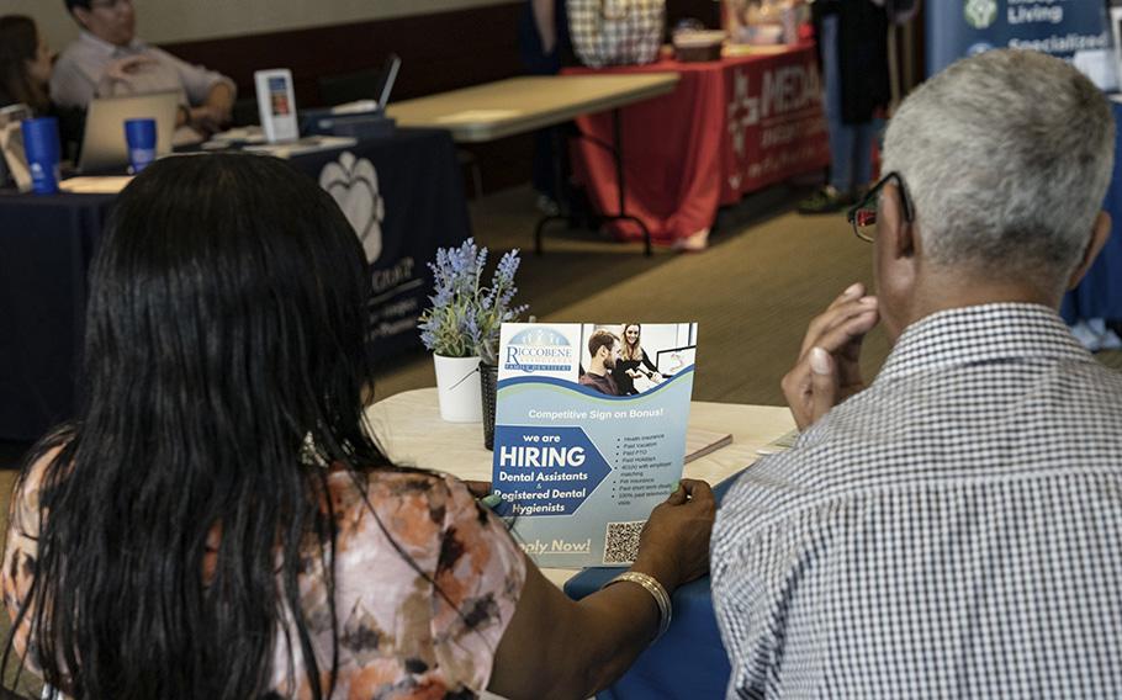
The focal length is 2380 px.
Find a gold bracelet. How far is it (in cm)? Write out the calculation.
Position in the image: (654, 593)
Edge pixels: (629, 571), (670, 621)
Size in the image = √((670 - 629)² + (621 - 571)²) = 65 px
Real size ≈ 7.2 cm
Depth = focal length · real size / size in the image = 2380 · 7.2 / 65 = 263.6 cm
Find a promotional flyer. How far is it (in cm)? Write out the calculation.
Position in the image: (588, 434)
Edge pixels: (556, 567), (618, 325)
Size in the image = √((618 - 556)² + (567 - 325)²) = 250 px
Real size ≈ 30.3 cm
Depth = focal length · real size / size in the image = 2380 · 30.3 / 250 = 288.5 cm
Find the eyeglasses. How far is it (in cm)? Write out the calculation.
Position in the image: (869, 207)
Edge pixels: (853, 231), (903, 180)
Size in the image = √((903 - 853)² + (231 - 180)²) = 71 px
Real size ≈ 7.7 cm
Depth = focal length · real size / size in the image = 2380 · 7.7 / 71 = 258.1 cm
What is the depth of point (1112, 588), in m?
2.29
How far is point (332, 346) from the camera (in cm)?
243.5
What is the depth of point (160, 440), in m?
2.41
